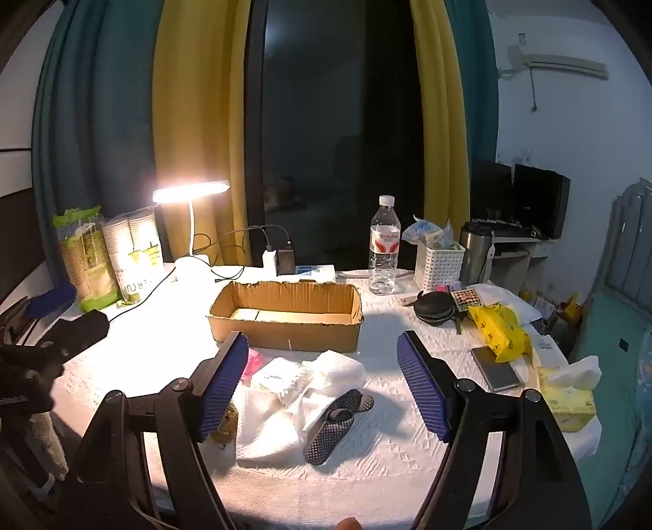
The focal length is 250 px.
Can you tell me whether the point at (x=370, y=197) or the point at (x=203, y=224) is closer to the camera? The point at (x=203, y=224)
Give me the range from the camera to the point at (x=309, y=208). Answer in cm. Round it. 102 centimeters
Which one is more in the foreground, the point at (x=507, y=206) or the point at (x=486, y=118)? The point at (x=486, y=118)
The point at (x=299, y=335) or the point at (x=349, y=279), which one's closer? The point at (x=299, y=335)
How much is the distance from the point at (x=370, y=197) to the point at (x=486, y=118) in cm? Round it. 106 centimeters
